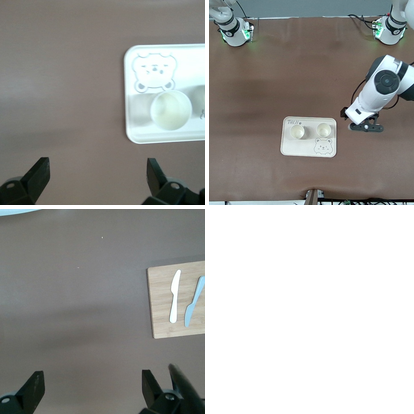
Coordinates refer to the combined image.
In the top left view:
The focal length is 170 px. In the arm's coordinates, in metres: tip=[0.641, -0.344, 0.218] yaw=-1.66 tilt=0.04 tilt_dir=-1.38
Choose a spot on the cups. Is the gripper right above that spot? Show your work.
Cups: pixel (171, 110)
Spot straight below the gripper: (100, 123)
Gap right in the picture: about 0.166 m
Gap up in the picture: about 0.028 m
Picture right, in the arm's axes = (cos(yaw), sin(yaw)) = (cos(-1.66), sin(-1.66)) = (-0.089, -0.996)
Picture up, in the arm's axes = (-sin(yaw), cos(yaw)) = (0.996, -0.089)
Move = gap right * picture right + gap up * picture up = 0.166 * (-0.089, -0.996) + 0.028 * (0.996, -0.089) = (0.013, -0.168) m
Target = tip + move = (0.641, -0.344) + (0.013, -0.168) = (0.654, -0.512) m
Distance to move = sqrt(0.013^2 + (-0.168)^2) = 0.169 m
Lined up (within 0.02 m)? 0.169 >= 0.02, so no
